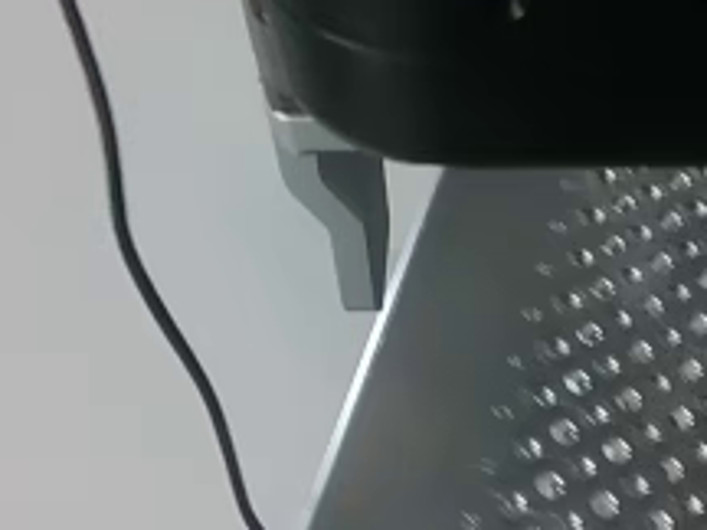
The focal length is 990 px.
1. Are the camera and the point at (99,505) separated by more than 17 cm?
yes
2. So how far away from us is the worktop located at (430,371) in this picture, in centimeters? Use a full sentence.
The range from the camera to the worktop located at (430,371) is 34.9 cm.
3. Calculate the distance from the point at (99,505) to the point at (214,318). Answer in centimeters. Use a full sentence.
distance from the point at (99,505) to the point at (214,318) is roughly 7.0 cm
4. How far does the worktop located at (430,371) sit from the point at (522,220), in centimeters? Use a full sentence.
The distance from the point at (522,220) to the worktop located at (430,371) is 7.3 cm.
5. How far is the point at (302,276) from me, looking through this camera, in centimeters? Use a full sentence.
From the lens, the point at (302,276) is about 36.1 cm away.
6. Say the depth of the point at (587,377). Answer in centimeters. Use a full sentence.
From where the picture was taken, the point at (587,377) is about 35.4 cm away.
